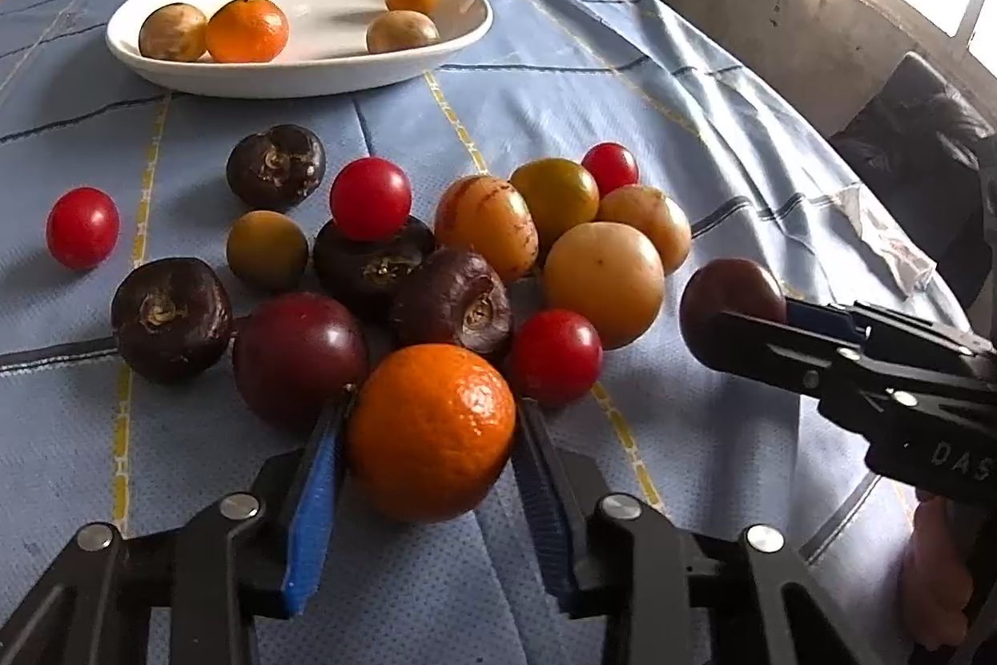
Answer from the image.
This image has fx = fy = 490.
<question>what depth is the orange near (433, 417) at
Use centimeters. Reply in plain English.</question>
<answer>The orange near (433, 417) appears at a camera distance of 10.3 centimeters.</answer>
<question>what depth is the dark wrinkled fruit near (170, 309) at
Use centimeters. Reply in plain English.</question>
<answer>The dark wrinkled fruit near (170, 309) appears at a camera distance of 13.9 centimeters.</answer>
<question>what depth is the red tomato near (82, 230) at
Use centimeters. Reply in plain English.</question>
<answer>The red tomato near (82, 230) appears at a camera distance of 15.1 centimeters.</answer>
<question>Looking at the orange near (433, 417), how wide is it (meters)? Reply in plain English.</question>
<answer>The width across the orange near (433, 417) works out to 0.037 meters.</answer>
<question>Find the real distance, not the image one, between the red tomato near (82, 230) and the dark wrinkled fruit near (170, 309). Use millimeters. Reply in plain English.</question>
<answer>In the real scene, the red tomato near (82, 230) and the dark wrinkled fruit near (170, 309) are separated by 59 millimeters, point to point.</answer>
